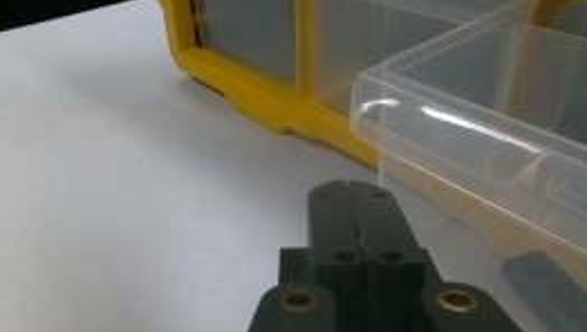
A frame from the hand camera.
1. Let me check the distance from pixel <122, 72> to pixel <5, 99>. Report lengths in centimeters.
8.4 cm
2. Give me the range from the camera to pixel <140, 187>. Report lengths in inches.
10.2 in
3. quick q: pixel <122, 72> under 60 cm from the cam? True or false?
true
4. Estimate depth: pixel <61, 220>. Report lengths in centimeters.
23.9 cm
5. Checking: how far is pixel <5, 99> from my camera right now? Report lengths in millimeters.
358 mm
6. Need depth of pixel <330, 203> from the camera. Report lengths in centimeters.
10.0 cm
